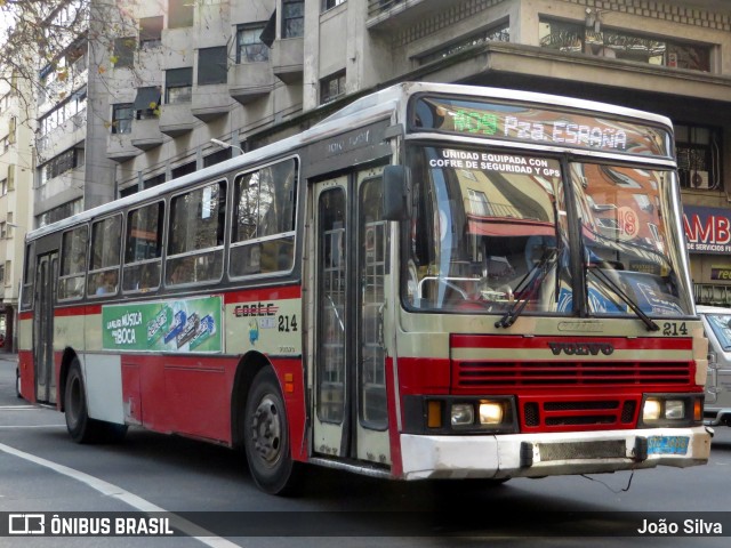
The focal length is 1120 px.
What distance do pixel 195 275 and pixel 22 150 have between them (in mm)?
62508

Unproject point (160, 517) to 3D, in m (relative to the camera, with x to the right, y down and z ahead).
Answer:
(-1.55, 1.84, 8.47)

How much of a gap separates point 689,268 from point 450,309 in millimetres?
2169

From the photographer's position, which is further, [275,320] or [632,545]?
[275,320]

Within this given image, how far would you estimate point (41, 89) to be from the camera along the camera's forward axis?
15672mm

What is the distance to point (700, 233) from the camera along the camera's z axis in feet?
92.0

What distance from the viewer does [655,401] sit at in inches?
313

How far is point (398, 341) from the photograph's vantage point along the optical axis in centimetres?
748

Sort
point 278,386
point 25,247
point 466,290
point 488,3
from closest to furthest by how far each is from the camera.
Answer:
point 466,290, point 278,386, point 25,247, point 488,3

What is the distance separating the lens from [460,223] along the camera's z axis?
7531 mm

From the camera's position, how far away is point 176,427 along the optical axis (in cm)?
1150

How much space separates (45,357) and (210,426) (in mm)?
6142

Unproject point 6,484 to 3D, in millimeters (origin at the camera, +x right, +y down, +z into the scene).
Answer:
(-3297, 1934, 10305)

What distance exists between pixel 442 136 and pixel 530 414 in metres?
1.98

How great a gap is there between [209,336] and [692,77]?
710 inches

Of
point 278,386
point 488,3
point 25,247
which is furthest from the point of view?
point 488,3

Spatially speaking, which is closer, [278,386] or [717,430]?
[278,386]

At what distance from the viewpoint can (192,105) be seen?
41.2 m

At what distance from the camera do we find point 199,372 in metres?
10.9

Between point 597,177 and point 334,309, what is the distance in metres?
2.24

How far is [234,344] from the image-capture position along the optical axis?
10.3 m

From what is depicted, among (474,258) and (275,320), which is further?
(275,320)

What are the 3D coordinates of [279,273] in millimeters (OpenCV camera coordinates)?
(-734, -5, 9555)
